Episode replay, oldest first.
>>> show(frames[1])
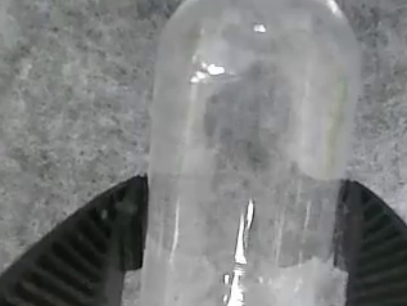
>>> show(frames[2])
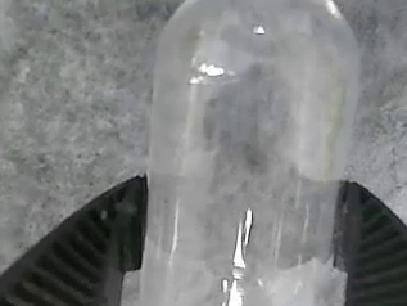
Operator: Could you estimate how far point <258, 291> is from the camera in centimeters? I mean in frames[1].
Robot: Maybe 13.1 centimeters.
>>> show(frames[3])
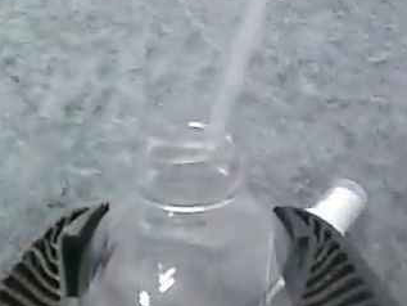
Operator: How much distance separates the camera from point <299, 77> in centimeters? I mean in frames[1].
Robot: 12.0 centimeters or so.
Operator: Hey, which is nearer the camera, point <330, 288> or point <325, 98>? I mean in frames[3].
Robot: It looks like point <330, 288> is nearer.
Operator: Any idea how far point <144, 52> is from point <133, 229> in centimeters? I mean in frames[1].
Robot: 4.3 centimeters or so.
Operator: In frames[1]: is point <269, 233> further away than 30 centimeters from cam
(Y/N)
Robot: N
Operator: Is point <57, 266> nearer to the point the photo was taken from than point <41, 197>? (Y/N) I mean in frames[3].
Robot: Y
